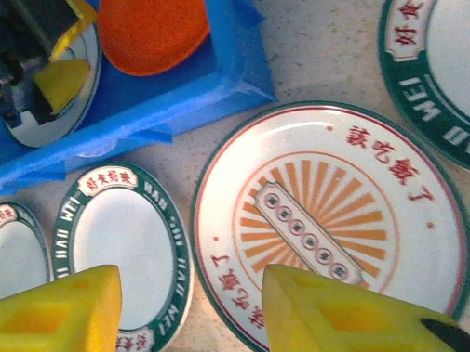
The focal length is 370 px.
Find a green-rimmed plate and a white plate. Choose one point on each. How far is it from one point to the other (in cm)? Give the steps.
Green-rimmed plate: at (119, 219), depth ≈ 35.5 cm
White plate: at (321, 189), depth ≈ 24.8 cm
Difference in the image plane ≈ 16.2 cm
Depth difference = 35.5 - 24.8 = 10.7 cm
Distance = sqrt(difference in the image plane^2 + depth difference^2) = sqrt(16.2^2 + 10.7^2) = 19.4 cm
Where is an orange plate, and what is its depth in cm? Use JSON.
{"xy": [154, 23], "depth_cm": 34.0}
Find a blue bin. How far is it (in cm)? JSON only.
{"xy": [135, 112], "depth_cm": 22.6}
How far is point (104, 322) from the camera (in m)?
0.078
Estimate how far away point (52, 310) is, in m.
0.071
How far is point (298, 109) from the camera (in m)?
0.250
